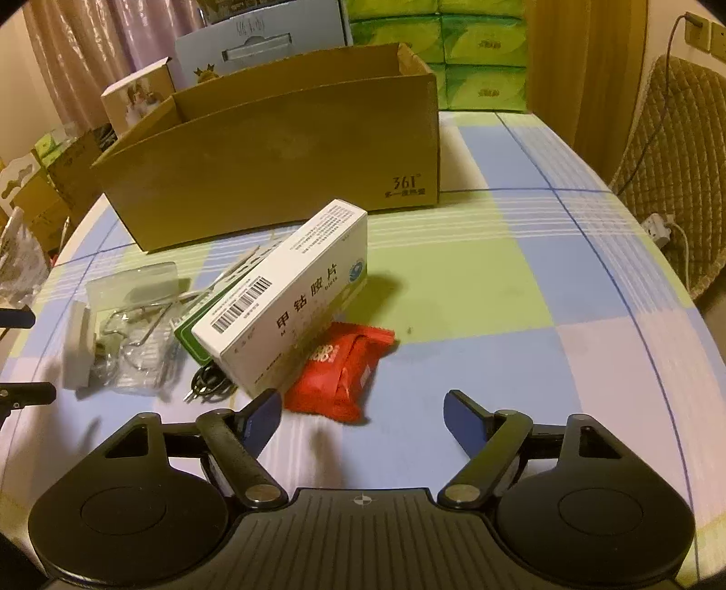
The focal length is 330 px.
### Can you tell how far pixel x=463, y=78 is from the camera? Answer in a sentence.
I'd estimate 0.404 m.

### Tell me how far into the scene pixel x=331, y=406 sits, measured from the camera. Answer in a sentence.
I'd say 0.183 m.

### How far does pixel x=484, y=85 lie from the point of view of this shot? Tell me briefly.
Close to 0.407 m.

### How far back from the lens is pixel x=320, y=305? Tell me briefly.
0.204 m.

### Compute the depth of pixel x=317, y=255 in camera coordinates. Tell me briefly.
0.179 m, roughly.

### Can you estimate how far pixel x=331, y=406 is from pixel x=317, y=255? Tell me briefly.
Close to 0.083 m.

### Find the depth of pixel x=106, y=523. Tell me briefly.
About 0.038 m.

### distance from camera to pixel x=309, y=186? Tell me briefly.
About 0.284 m from the camera.

